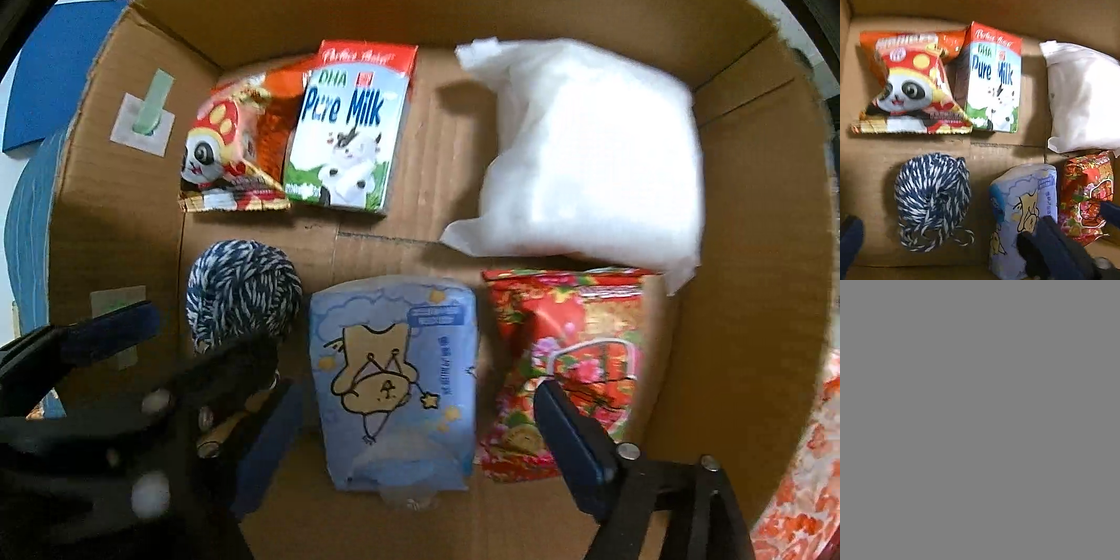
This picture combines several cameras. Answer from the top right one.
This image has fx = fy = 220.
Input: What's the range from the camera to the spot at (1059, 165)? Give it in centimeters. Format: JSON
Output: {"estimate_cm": 22.0}
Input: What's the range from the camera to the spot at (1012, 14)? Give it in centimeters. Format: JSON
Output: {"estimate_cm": 18.8}
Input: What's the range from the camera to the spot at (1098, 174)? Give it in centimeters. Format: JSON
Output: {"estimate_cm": 18.8}
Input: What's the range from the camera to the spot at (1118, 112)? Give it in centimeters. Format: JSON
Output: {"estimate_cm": 18.2}
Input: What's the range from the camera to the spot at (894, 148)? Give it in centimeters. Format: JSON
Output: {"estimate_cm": 16.6}
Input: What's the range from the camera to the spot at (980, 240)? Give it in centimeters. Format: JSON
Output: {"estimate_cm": 19.1}
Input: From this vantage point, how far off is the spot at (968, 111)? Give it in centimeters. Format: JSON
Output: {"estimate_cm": 16.5}
